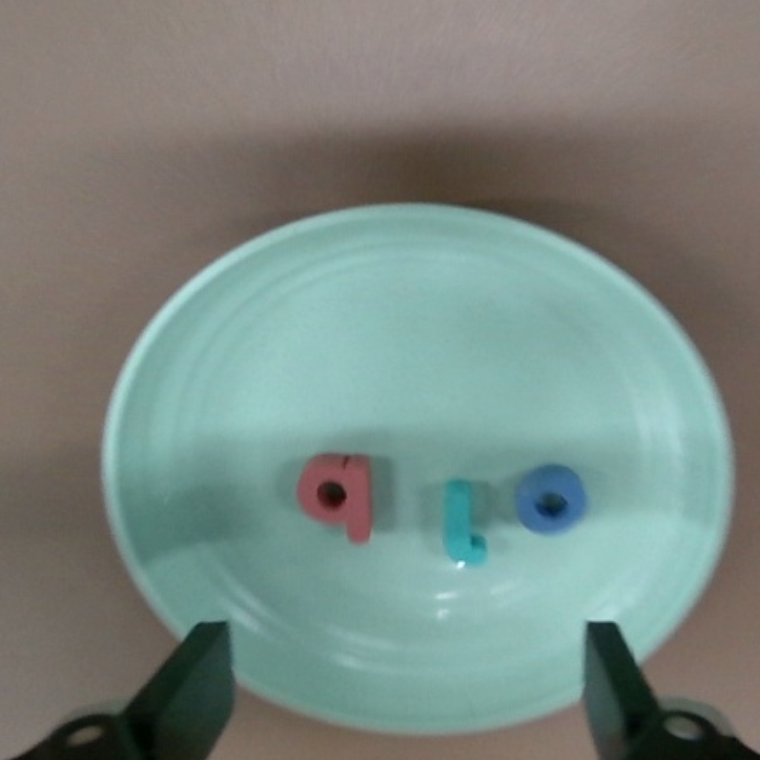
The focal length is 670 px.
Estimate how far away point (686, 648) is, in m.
0.27
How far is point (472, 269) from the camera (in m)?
0.20
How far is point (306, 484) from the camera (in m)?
0.23
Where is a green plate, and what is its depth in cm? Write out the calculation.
Pixel: (443, 342)
Opposite edges: (103, 469), (731, 469)
Apparent span = 731 - 103 = 628 px
Real span: about 19.4 cm
Depth = focal length * real span / apparent span = 670 * 19.4 / 628 = 20.7 cm
